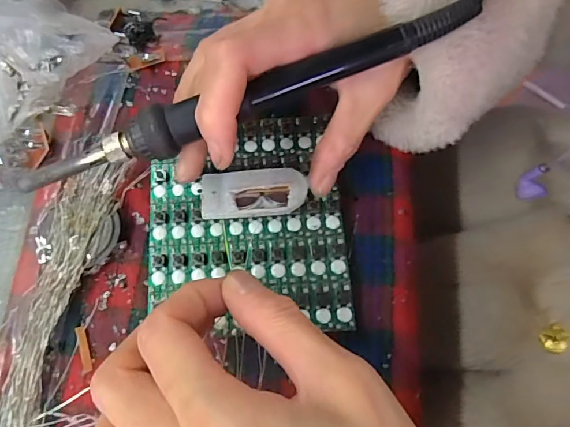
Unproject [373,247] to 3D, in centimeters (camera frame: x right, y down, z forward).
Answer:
(4.4, 1.7, 23.5)

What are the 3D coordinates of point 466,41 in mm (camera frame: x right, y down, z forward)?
(72, -70, 186)

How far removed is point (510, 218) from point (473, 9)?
7.61 inches

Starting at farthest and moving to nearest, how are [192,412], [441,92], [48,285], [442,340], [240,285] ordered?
[442,340]
[48,285]
[441,92]
[240,285]
[192,412]

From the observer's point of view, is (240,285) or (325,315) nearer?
(240,285)

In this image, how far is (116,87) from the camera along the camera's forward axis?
0.261m

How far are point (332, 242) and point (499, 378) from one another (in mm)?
153

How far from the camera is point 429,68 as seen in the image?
18.7 cm

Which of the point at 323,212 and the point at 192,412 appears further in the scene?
the point at 323,212

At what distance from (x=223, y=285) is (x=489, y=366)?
0.212 metres

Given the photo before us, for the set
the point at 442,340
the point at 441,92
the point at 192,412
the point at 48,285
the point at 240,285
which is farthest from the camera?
the point at 442,340

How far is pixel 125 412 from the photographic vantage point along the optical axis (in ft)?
0.454

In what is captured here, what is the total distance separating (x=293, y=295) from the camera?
215mm

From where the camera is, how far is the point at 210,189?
0.219 metres

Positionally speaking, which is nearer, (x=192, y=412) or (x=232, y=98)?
(x=192, y=412)

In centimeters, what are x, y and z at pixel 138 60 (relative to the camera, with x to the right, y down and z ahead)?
(-8.6, -9.0, 25.6)

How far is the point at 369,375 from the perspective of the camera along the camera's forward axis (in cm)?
13.9

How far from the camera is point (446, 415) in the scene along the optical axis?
0.301 metres

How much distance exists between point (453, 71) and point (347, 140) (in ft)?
0.165

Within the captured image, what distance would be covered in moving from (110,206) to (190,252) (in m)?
0.050

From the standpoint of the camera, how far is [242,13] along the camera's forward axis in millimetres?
282

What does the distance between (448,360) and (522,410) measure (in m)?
0.050

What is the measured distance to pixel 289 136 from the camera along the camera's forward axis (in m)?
0.238
